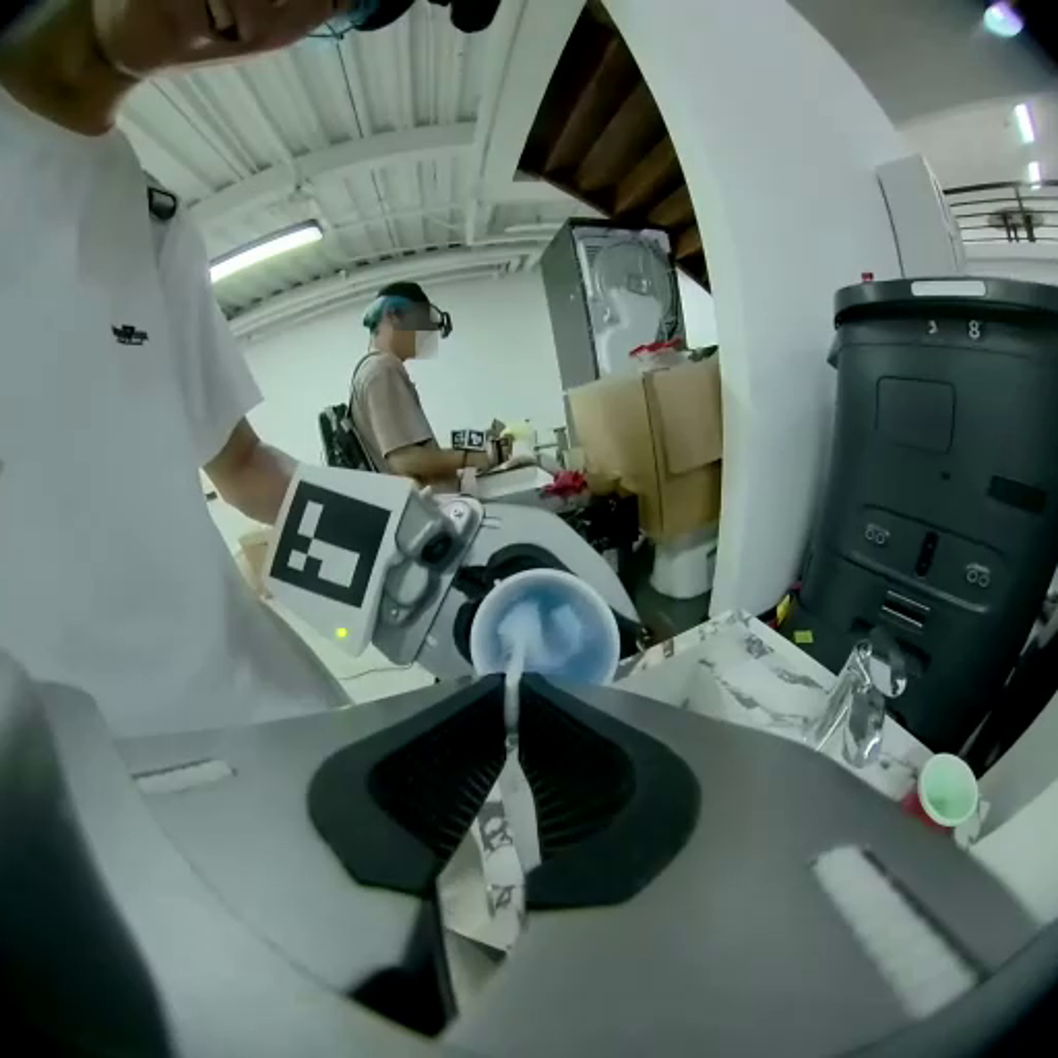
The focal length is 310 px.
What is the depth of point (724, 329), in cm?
58.9
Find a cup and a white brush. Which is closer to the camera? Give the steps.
Cup: pixel (550, 623), depth ≈ 16.9 cm
White brush: pixel (513, 707), depth ≈ 10.2 cm
Comparison: 10.2 < 16.9
Closer: white brush
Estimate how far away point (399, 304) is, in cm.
89.7
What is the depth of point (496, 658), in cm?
15.7
